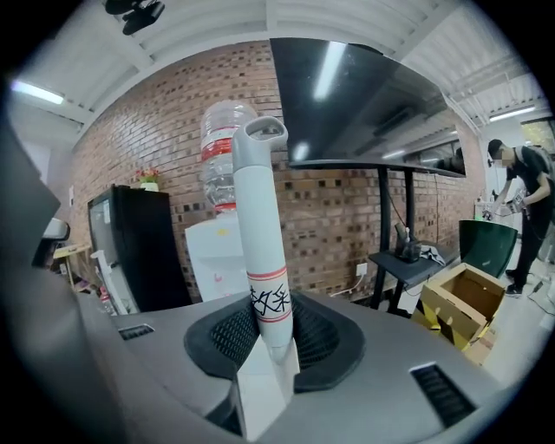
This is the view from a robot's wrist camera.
Tell me which of the spot at 293,225 and the spot at 368,154 sits nearer to the lens. The spot at 368,154
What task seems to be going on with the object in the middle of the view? The gripper seems to be grasping or moving a white handle with a curved top.
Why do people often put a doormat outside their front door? It lets people wipe dirt and water off their shoes before they come inside.
From the camera's viewpoint, is the spot at 355,288 closer in than the spot at 260,203? (Y/N) N
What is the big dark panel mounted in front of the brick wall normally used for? It is a large screen, normally used for showing videos or presentations.
the spot at 358,176 vs the white broom handle at 259,243, which is further away The spot at 358,176
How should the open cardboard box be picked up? Support it from underneath or by two opposite sides so the cardboard doesn't bend or tear.
